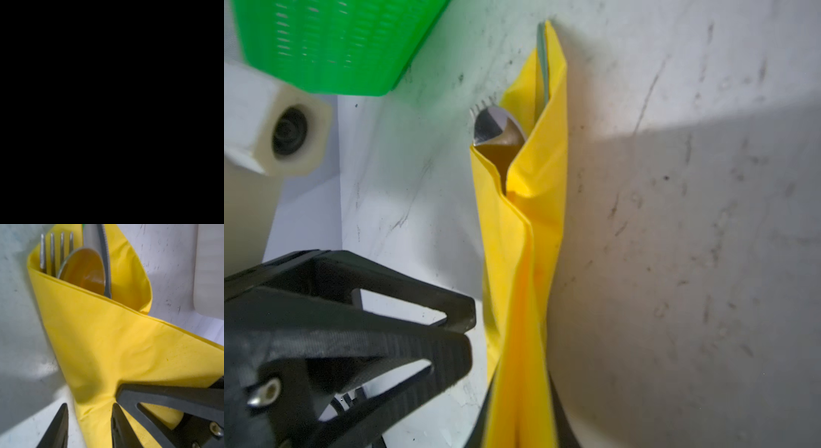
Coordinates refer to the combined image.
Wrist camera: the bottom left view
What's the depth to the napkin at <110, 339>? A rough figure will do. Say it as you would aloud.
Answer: Nine centimetres
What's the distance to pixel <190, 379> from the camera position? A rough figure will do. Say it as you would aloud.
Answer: Eleven centimetres
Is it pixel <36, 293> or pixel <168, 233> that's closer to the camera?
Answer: Pixel <36, 293>
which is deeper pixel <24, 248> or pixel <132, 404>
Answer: Pixel <132, 404>
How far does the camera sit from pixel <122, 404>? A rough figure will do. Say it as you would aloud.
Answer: Eleven centimetres
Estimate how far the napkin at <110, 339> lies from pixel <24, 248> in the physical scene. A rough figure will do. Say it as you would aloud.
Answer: Seven centimetres
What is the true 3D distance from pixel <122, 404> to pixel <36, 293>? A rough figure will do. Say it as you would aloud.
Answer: Ten centimetres
